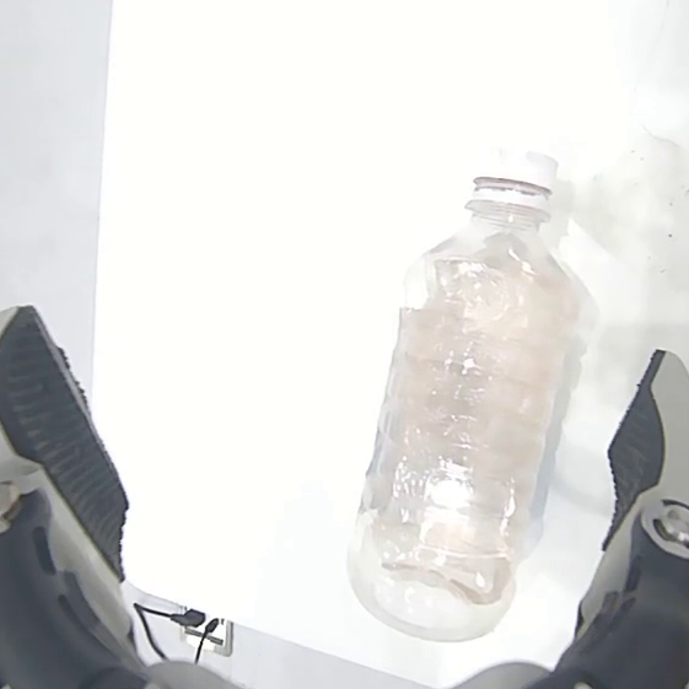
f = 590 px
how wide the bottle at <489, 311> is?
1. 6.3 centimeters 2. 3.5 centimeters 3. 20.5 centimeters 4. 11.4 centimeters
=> 1.
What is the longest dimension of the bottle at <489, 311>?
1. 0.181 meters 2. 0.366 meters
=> 1.
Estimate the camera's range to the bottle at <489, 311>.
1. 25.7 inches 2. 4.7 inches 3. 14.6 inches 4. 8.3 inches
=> 4.
